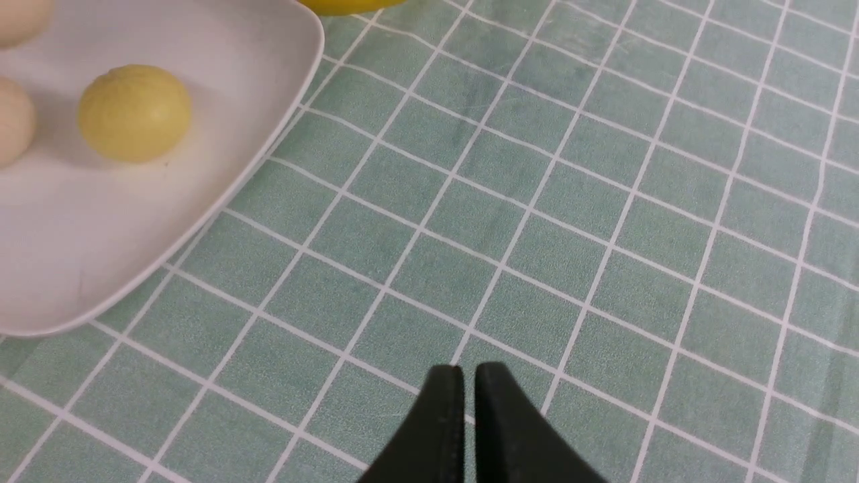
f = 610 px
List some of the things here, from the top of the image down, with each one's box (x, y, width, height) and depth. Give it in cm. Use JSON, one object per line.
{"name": "white plate", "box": [0, 0, 323, 336], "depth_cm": 31.3}
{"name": "yellow object", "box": [77, 65, 115, 98], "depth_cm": 30.3}
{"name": "beige egg", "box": [0, 76, 36, 92], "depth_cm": 31.1}

